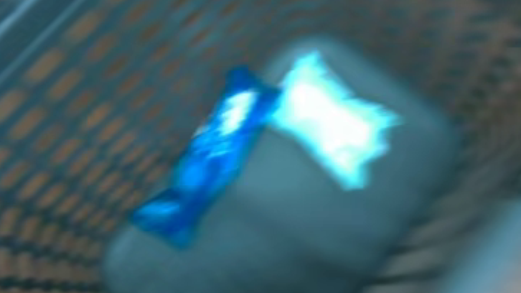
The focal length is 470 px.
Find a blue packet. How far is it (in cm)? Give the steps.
Location: (167, 216)
Opposite edges: (157, 234), (260, 82)
Size in pixels = √((260 - 157)² + (234 - 82)²) = 184 px
Real size ≈ 18.6 cm
Distance = focal length × real size / size in pixels = 470 × 18.6 / 184 = 47.5 cm
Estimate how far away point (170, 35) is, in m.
0.363
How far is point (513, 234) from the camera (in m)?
0.207
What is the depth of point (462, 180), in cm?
41.1
